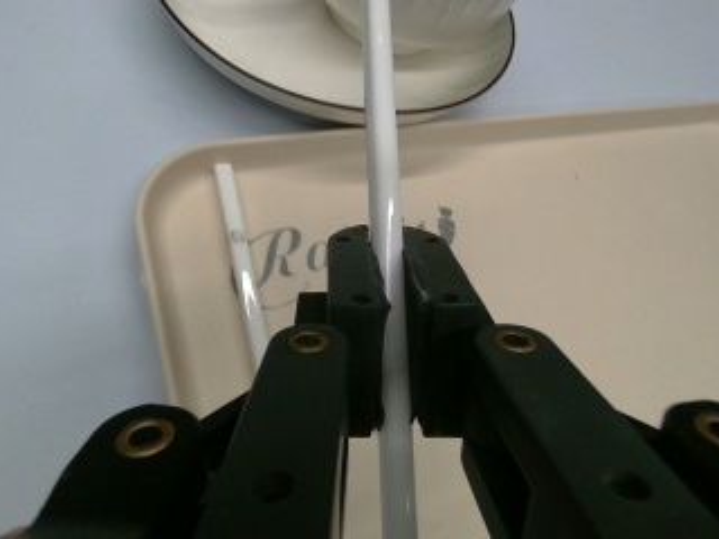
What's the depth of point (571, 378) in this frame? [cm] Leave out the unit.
6.5

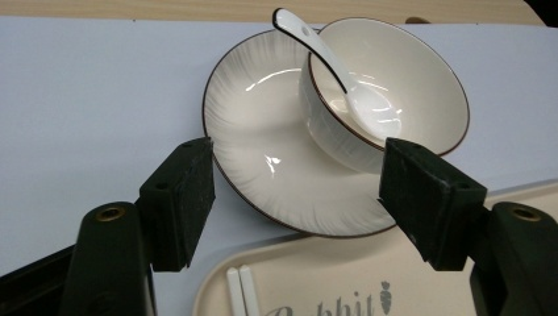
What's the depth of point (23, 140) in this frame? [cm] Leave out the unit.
18.9

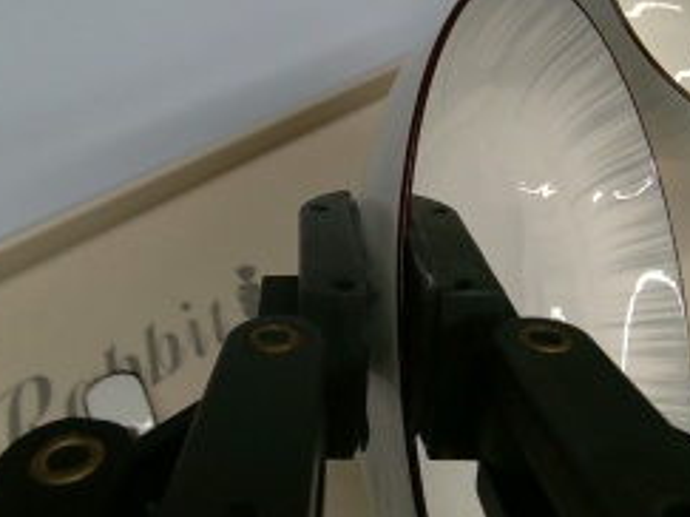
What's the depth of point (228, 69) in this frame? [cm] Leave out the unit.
22.5

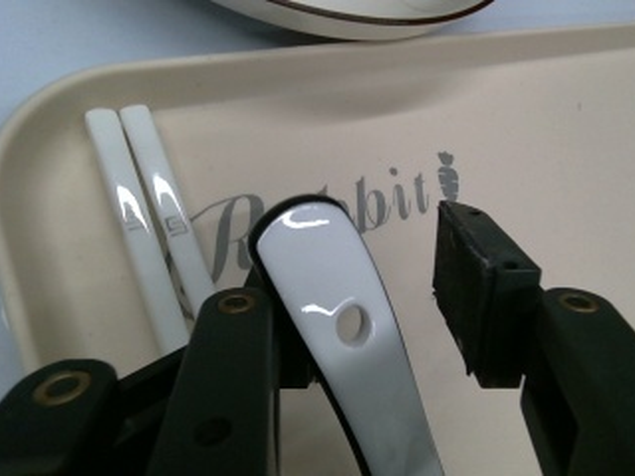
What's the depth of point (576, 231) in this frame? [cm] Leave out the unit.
16.0

